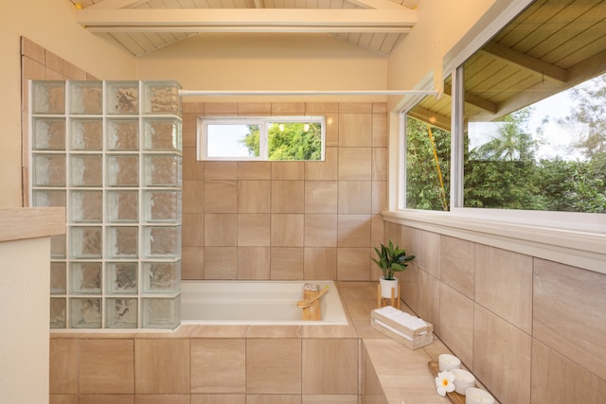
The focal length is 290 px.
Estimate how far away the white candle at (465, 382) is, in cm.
104.6
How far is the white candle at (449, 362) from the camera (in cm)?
115.0
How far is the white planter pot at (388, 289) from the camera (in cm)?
179.0
